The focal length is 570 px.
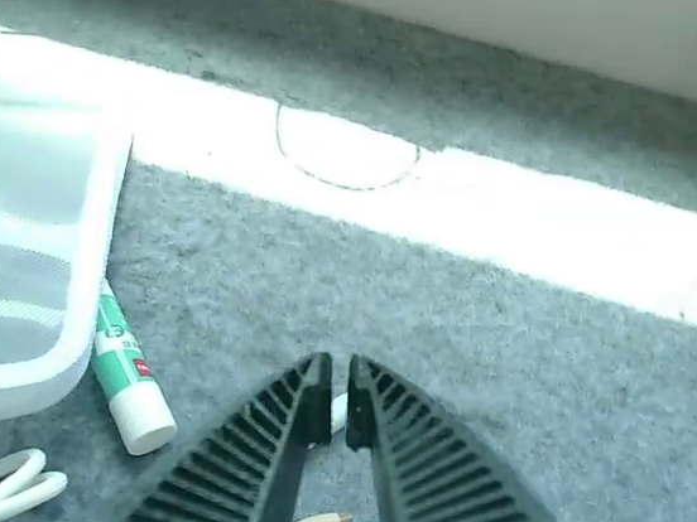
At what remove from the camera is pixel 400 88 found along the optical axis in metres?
0.416

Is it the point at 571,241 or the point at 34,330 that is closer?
the point at 34,330

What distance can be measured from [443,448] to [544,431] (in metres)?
0.195

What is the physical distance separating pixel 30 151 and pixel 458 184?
0.820 feet

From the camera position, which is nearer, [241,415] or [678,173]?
[241,415]

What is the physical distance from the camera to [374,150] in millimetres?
371

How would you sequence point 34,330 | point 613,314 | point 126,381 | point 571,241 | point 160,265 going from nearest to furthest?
point 126,381 < point 34,330 < point 160,265 < point 613,314 < point 571,241

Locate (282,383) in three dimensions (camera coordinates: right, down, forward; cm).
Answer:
(-1.3, 2.5, 11.6)

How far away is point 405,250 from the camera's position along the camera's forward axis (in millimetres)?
324

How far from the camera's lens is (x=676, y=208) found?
0.389 meters

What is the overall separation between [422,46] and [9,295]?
342 millimetres

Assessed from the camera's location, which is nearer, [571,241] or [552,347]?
[552,347]

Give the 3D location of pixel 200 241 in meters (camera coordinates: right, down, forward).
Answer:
(-0.078, -0.010, 0.303)

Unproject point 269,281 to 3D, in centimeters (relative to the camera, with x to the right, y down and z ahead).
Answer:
(-4.1, 1.1, 29.5)

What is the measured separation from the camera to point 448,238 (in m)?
0.334

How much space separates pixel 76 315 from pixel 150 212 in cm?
9.5

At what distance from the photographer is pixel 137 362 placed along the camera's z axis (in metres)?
0.240

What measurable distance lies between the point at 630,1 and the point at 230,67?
1.018 feet

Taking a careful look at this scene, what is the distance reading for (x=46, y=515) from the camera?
0.216 m

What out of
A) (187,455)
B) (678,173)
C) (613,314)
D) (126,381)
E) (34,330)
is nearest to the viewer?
(187,455)

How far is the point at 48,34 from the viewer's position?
38.4cm

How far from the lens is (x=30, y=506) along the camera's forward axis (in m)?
0.210

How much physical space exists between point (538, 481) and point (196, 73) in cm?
32.1
